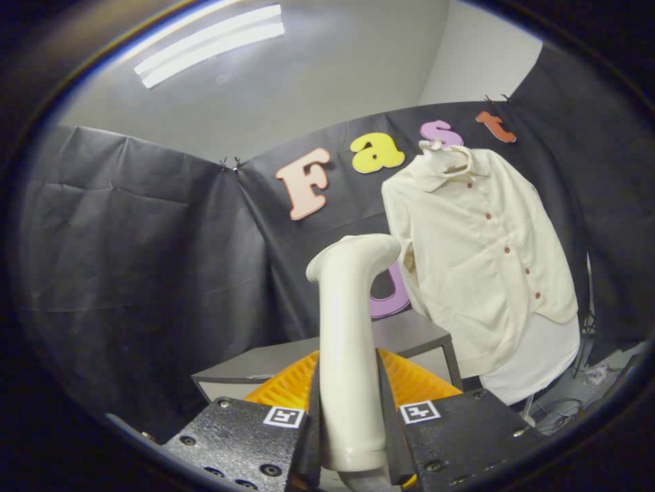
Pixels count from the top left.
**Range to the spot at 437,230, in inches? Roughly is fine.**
18 inches

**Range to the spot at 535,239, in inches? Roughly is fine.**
15 inches

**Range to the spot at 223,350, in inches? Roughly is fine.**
23 inches

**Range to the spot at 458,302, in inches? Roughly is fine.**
15 inches

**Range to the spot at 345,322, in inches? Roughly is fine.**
5 inches

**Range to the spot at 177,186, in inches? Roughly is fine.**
27 inches

